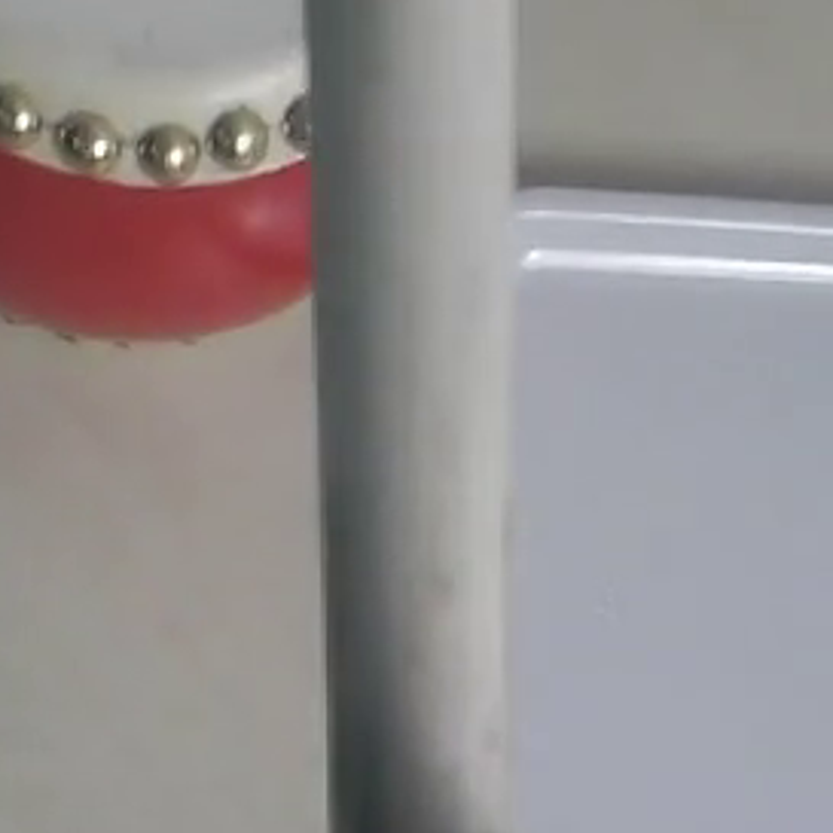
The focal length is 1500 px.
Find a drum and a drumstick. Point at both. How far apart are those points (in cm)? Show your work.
Drum: at (68, 123), depth: about 22.8 cm
Drumstick: at (407, 16), depth: about 9.1 cm
Gap in the image plane: about 6.3 cm
Depth gap = 22.8 - 9.1 = 13.7 cm
Total distance = sqrt(gap in the image plane^2 + depth gap^2) = sqrt(6.3^2 + 13.7^2) = 15.1 cm
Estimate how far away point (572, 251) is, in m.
0.35
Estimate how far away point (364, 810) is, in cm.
10.4
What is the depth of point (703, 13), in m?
0.37
